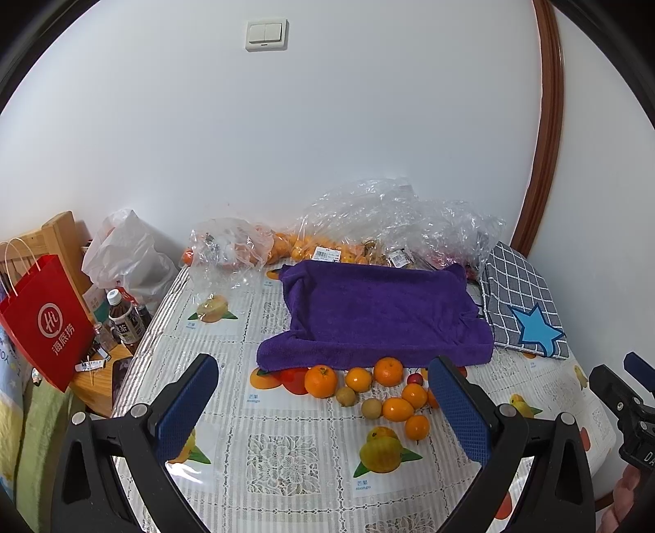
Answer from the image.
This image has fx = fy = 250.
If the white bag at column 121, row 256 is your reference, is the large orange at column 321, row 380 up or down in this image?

down

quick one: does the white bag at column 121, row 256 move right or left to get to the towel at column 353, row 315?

right

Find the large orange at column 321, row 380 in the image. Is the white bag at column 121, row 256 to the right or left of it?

left

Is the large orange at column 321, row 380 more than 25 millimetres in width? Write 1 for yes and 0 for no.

1

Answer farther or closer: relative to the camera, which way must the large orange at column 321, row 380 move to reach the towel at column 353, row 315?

farther

